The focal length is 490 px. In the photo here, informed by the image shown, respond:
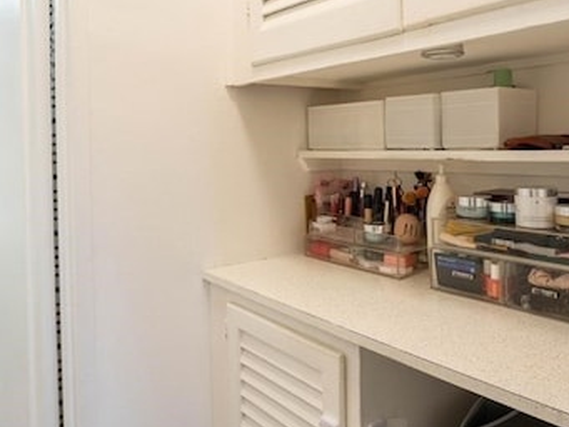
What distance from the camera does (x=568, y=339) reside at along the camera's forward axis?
933 millimetres

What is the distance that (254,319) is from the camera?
1.14 meters

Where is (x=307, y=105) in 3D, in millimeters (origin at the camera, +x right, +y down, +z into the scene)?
(64, -328, 1460)

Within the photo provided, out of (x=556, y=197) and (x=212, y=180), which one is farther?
(x=212, y=180)

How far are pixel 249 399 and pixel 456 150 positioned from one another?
0.74 meters

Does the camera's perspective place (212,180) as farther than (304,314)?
Yes

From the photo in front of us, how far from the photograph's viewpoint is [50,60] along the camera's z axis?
1.08 metres

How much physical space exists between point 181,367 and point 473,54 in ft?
3.29

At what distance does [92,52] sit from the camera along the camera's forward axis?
103 cm

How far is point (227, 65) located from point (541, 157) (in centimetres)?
74

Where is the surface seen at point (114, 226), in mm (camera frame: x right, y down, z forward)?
(-401, 27, 1116)

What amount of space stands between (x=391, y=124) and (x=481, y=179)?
267 mm

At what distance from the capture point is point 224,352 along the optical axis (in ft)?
4.18

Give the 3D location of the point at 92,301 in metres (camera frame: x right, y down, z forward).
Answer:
(-0.44, 0.20, 1.11)

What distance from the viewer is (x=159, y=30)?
1.13m

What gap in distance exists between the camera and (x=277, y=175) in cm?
141

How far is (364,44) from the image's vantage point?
1.01 meters

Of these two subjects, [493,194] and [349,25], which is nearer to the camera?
[349,25]

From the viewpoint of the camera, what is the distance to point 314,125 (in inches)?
56.0

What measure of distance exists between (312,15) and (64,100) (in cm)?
60

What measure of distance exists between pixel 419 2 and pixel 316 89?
2.02 feet
